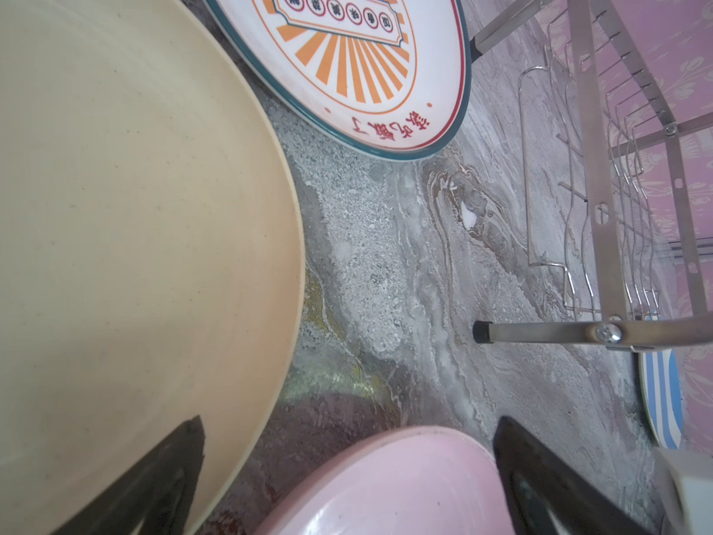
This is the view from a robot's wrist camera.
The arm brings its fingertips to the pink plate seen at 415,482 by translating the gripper 4 cm right, 8 cm down and 3 cm forward.
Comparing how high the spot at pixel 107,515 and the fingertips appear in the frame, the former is lower.
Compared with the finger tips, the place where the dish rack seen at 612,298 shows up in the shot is higher.
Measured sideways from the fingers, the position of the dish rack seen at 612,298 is 15 cm right.
